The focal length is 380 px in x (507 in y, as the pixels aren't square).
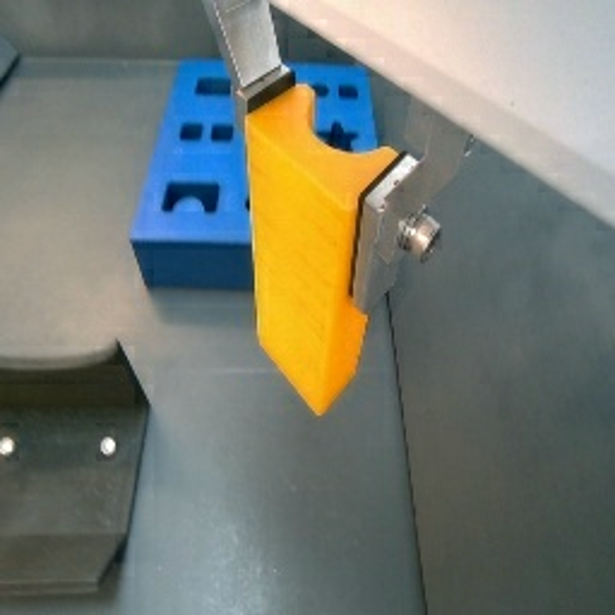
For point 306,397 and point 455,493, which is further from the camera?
point 455,493

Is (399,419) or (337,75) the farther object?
(337,75)

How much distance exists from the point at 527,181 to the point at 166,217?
0.297 meters

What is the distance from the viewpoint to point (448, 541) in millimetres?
246

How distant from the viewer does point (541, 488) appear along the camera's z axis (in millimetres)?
216

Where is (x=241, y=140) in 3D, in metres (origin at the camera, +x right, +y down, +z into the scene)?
(-0.061, -0.130, 0.388)

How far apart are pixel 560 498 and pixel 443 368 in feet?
0.325

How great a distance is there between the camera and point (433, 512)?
0.850ft

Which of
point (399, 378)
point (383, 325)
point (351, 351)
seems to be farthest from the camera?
point (383, 325)

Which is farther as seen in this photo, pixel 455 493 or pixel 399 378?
pixel 399 378

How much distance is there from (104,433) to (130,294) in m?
0.108

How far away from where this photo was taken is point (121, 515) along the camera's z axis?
0.263 metres

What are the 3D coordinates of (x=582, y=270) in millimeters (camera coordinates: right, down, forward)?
(179, -18, 235)

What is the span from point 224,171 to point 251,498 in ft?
0.743

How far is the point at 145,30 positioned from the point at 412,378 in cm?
51.3

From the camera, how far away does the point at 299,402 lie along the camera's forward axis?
0.314 metres

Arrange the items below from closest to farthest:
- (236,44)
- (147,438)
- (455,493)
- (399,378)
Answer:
(236,44)
(455,493)
(147,438)
(399,378)

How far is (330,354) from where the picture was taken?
0.506ft

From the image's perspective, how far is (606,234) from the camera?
0.231 meters

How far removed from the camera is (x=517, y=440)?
23.3cm

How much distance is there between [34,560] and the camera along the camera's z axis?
233 millimetres

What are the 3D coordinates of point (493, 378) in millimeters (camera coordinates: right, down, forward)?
(133, 37, 256)

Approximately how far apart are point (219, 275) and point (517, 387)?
0.250 meters
